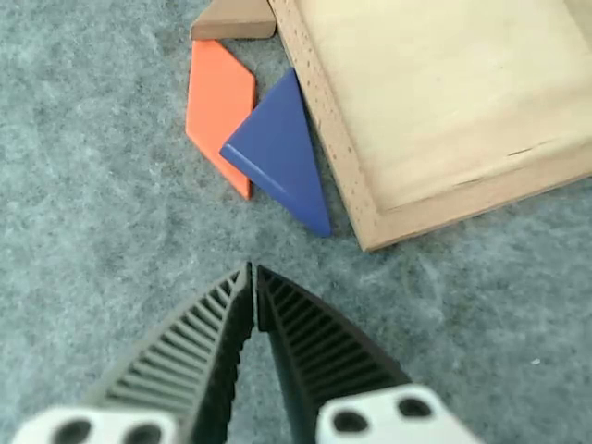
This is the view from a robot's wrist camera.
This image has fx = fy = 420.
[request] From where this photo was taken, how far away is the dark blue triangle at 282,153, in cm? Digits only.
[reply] 13.7
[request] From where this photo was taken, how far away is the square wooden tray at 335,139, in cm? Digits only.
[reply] 13.8
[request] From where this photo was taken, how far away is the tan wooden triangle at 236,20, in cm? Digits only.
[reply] 15.2
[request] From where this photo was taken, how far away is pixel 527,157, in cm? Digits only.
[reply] 13.8
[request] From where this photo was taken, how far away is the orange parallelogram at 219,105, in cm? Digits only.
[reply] 14.9
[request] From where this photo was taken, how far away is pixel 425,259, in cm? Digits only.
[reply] 13.5
